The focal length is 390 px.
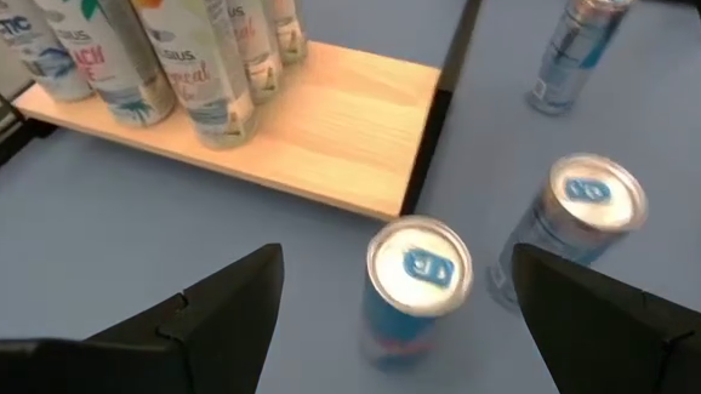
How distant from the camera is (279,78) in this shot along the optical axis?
40.6 cm

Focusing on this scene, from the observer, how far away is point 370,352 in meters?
0.317

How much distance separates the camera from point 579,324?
77 mm

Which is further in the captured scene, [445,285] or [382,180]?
[382,180]

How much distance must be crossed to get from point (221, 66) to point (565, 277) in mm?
290

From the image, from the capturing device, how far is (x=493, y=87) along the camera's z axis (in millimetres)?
477

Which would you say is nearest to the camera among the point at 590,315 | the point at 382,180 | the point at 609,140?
the point at 590,315

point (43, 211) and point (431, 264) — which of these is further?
point (43, 211)

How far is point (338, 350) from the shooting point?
12.52 inches

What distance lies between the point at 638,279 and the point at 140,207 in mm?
473

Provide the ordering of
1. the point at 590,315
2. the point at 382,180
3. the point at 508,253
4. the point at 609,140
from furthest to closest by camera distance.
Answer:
the point at 609,140 → the point at 382,180 → the point at 508,253 → the point at 590,315

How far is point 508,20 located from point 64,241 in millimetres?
605

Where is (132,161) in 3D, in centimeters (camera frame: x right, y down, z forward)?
(-23.2, -3.8, 42.3)

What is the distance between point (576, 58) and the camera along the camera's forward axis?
39.3 cm

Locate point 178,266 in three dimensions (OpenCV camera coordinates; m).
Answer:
(-0.155, 0.063, 0.359)

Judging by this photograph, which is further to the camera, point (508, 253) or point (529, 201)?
point (529, 201)

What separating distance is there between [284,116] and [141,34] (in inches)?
5.51

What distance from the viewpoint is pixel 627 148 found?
0.422 metres

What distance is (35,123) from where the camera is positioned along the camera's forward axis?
0.438 m

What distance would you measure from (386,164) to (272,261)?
277mm

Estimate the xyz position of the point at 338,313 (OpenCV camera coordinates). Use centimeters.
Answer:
(-1.0, 9.9, 33.4)

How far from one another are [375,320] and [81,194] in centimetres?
34.0

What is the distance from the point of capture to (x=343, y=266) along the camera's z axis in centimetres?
35.6
